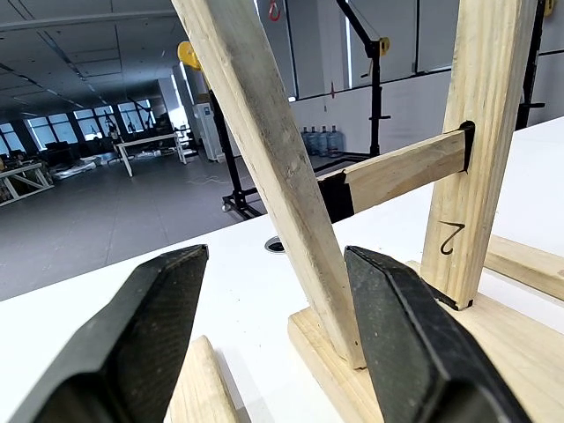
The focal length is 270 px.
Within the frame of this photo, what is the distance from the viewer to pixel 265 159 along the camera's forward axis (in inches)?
4.10

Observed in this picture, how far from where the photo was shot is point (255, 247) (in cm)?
38.8

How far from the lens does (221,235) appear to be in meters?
0.443

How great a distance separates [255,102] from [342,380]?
15.5 cm

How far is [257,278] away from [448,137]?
23.3 centimetres

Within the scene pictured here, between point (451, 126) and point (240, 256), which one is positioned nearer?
point (451, 126)

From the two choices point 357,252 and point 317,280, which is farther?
point 317,280

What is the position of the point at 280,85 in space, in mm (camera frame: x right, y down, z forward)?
(0, -54, 99)

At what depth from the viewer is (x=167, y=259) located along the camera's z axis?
77mm

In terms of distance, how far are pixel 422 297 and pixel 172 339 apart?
6.4 centimetres

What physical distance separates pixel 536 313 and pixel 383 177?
0.187 m

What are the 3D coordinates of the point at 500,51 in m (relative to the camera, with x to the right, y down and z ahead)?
(0.118, -0.097, 0.143)

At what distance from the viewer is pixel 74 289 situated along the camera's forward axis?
364 millimetres

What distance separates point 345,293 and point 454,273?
0.332ft

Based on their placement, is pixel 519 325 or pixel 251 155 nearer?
pixel 251 155

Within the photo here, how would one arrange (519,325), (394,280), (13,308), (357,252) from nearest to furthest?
(394,280), (357,252), (519,325), (13,308)

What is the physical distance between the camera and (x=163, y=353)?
0.066m

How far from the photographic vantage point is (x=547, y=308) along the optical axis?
0.212m

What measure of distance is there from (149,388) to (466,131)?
19.6 cm

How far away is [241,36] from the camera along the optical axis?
92mm

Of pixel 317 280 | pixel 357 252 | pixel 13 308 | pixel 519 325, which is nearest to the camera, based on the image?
pixel 357 252

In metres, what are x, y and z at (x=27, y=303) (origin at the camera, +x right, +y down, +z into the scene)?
(-0.337, 0.096, 0.352)

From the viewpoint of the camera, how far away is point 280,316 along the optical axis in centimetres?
25.5
